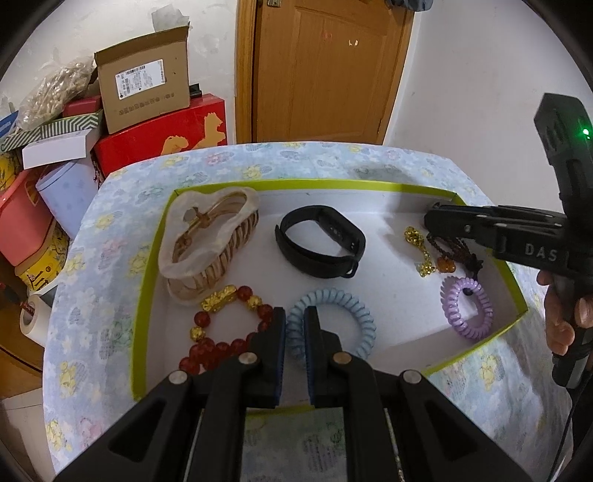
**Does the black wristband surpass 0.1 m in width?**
nope

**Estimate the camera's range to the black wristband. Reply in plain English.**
The camera is 0.145 m from the black wristband.

